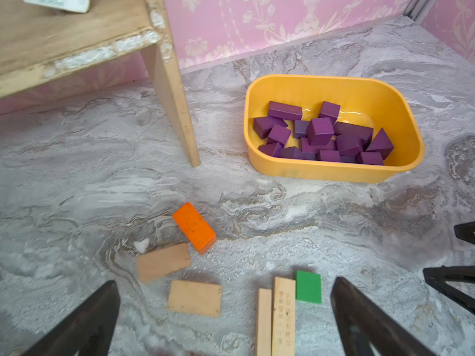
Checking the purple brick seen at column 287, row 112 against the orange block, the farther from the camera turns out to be the purple brick.
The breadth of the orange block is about 1.2 inches.
